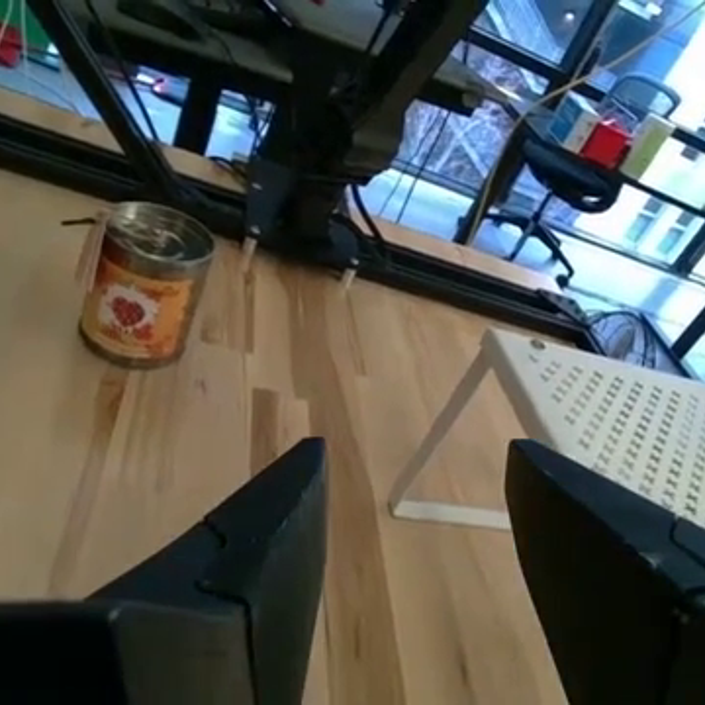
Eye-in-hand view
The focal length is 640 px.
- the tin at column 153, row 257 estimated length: 114 millimetres
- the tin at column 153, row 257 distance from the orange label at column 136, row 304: 35 millimetres
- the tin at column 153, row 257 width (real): 69 millimetres
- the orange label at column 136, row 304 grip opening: 63 millimetres
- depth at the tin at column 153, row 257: 400 millimetres
